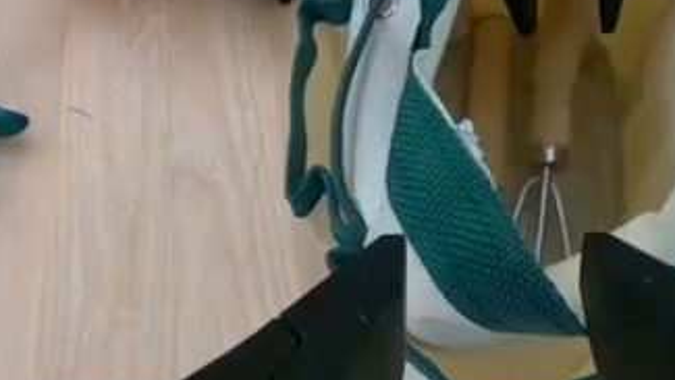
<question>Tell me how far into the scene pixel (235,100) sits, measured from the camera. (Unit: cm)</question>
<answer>30.6</answer>
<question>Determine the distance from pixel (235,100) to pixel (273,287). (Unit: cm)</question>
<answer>9.2</answer>
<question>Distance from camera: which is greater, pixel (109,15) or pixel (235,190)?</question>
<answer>pixel (109,15)</answer>
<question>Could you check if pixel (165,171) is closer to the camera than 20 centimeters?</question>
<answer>nope</answer>
